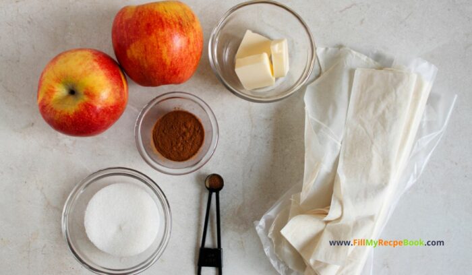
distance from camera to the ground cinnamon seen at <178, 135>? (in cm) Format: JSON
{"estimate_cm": 53.4}
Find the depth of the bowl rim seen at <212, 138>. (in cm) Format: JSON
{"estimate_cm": 54.5}
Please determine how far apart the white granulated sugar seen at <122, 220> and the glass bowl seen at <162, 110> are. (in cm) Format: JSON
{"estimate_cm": 10.6}
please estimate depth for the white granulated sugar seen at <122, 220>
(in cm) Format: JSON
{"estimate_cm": 53.1}
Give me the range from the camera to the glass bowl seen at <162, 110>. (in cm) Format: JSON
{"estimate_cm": 54.8}
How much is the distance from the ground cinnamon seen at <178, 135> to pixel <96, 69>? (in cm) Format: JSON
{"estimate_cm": 9.7}
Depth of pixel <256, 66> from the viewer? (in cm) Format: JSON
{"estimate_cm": 50.5}
